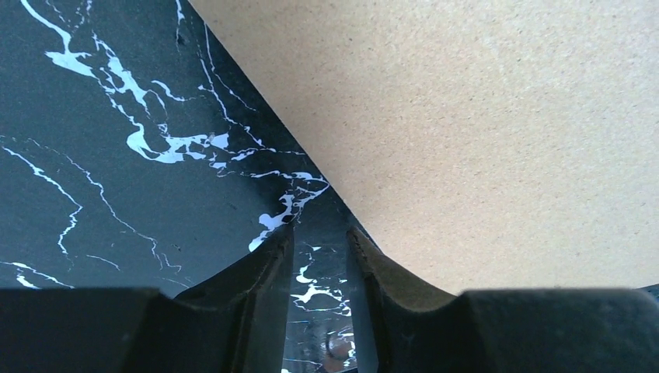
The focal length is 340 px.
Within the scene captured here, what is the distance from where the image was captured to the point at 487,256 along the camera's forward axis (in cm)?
18.3

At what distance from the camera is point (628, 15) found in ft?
0.315

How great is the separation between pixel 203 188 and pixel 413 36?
8.6cm

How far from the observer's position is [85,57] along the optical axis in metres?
0.085

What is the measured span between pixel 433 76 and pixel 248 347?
88 millimetres

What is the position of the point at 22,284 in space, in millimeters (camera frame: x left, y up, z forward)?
(134, -42, 148)

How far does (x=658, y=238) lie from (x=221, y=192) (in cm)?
24.2

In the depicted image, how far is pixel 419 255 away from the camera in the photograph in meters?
0.174

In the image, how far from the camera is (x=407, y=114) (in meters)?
0.109

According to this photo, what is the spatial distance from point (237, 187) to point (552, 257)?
0.600ft

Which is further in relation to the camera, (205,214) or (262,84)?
(205,214)

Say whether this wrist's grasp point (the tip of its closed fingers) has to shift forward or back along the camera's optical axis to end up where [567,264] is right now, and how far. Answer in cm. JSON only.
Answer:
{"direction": "forward", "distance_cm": 5.3}

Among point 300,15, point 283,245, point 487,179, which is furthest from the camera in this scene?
point 487,179

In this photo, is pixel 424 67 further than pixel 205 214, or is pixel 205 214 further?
pixel 205 214

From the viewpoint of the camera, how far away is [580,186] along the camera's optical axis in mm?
147

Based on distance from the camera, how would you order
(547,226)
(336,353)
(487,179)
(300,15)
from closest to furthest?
1. (300,15)
2. (487,179)
3. (547,226)
4. (336,353)

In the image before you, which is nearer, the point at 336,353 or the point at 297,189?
the point at 297,189

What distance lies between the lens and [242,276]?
0.087m

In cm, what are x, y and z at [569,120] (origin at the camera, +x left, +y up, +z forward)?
(-8.9, 2.5, 12.0)

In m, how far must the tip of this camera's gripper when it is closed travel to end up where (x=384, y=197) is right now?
0.033

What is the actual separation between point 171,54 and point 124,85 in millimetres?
17

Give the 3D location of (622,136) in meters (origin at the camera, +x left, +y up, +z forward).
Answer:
(-0.116, 0.021, 0.129)

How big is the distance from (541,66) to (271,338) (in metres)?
0.114

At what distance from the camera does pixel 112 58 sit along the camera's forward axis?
0.087 metres

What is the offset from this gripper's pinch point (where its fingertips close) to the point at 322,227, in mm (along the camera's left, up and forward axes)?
(-2, 1, 1)

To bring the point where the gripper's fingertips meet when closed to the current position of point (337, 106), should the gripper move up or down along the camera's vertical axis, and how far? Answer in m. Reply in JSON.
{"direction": "up", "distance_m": 0.043}

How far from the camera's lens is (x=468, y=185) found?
0.138m
